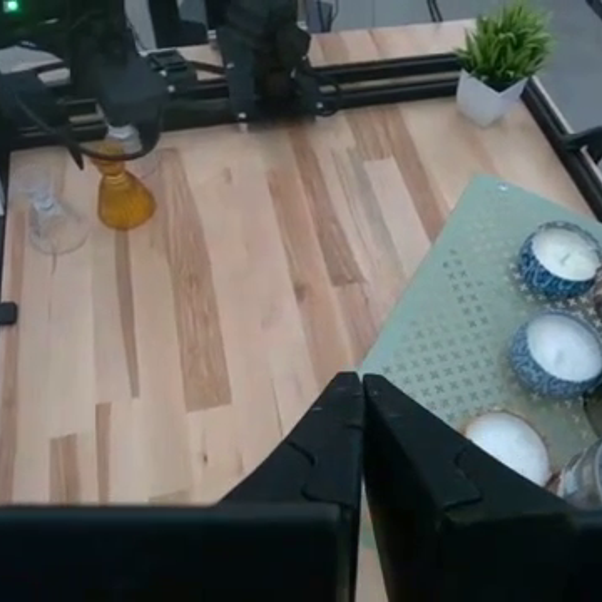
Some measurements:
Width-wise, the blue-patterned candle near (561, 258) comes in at 5.8 cm.
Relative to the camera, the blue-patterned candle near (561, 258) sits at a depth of 42.3 cm.
